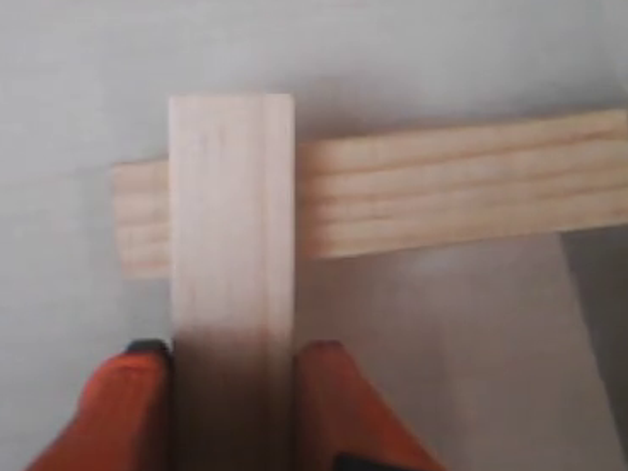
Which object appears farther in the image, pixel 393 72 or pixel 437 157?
pixel 393 72

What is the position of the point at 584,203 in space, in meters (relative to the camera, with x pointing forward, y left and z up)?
(0.132, -0.040, 0.005)

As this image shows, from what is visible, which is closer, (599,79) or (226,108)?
(226,108)

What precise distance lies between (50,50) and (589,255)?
10.1cm

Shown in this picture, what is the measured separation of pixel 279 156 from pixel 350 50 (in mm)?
42

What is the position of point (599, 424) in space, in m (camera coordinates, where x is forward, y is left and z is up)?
(0.159, -0.050, -0.033)

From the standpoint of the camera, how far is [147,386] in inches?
3.93

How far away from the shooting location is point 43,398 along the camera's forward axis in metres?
0.14

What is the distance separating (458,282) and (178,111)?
0.213ft

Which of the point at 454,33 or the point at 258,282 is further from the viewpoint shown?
the point at 454,33

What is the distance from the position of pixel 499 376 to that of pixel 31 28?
3.95 inches

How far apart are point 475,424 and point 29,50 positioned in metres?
0.10

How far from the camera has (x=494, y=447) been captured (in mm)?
154

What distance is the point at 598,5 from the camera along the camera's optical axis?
15.7 cm

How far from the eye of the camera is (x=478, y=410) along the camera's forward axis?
0.15 meters

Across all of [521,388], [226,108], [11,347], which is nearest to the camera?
[226,108]

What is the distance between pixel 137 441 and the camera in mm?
86

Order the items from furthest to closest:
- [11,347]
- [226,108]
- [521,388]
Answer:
[521,388], [11,347], [226,108]

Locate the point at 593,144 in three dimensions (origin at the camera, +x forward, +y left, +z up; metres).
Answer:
(0.132, -0.042, 0.014)

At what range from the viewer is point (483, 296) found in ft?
0.50

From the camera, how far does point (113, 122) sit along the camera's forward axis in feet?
0.45

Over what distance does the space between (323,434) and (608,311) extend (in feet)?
0.28

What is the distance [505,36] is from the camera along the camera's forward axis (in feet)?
0.50
